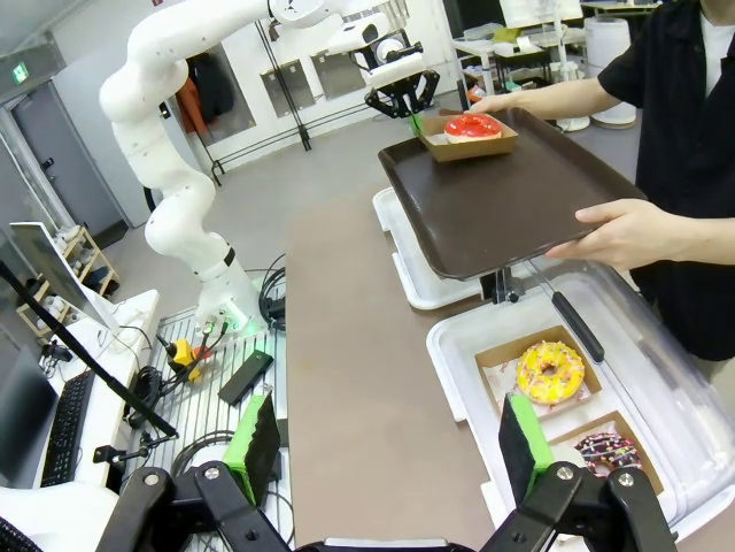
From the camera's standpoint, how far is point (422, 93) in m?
0.607

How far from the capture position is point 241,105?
390.8 cm

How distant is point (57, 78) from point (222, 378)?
4.336 meters

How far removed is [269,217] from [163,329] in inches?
79.45

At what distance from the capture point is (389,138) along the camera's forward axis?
3.590 m

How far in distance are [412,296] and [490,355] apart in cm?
19.2

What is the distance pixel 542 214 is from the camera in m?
0.487

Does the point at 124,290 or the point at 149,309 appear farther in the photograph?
the point at 124,290

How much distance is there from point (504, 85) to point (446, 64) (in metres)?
1.281

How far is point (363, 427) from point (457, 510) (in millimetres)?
191

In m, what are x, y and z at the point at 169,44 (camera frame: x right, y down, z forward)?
(-0.349, -0.423, 0.584)

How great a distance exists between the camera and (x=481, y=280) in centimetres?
67.2

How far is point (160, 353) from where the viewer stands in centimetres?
109.5

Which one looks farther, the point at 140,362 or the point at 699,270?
the point at 140,362

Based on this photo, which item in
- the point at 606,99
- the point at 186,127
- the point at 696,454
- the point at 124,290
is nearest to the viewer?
the point at 696,454

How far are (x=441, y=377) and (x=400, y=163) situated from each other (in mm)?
367

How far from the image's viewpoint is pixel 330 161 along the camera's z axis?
11.695 feet

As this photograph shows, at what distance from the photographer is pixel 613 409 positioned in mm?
445

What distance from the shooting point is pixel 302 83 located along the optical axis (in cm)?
391.9

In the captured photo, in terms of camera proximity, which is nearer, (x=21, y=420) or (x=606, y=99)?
(x=606, y=99)

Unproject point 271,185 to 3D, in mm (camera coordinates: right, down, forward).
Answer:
(-855, -881, 3542)

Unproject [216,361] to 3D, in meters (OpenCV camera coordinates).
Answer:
(-0.391, 0.197, 1.010)

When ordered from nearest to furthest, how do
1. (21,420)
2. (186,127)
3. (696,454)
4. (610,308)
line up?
(696,454), (610,308), (21,420), (186,127)
